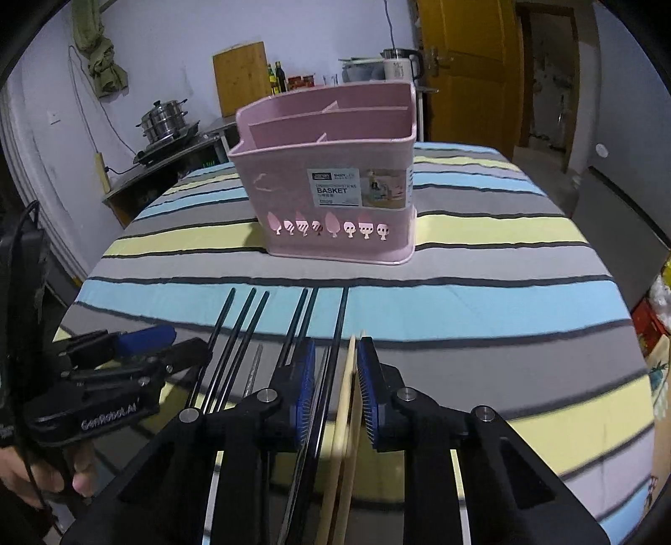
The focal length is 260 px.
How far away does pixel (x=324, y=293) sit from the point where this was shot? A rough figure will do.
20cm, roughly.
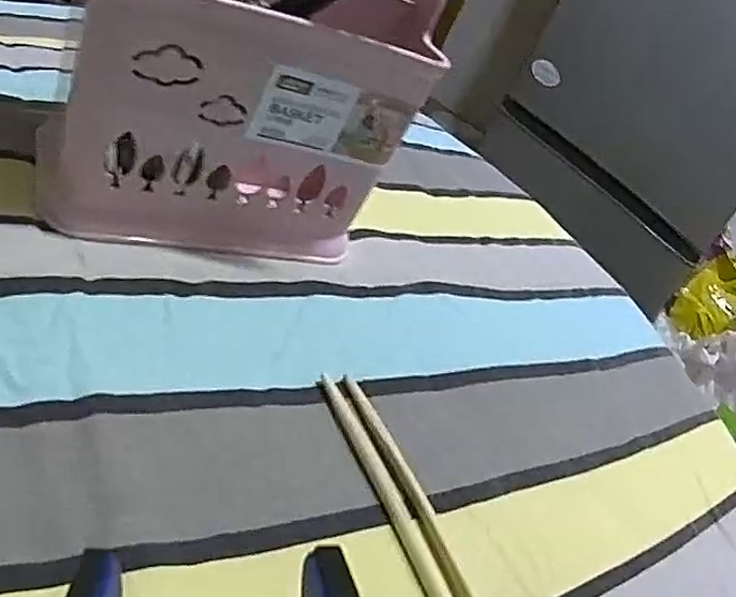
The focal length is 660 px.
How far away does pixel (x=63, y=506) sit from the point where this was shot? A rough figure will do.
15cm, roughly.
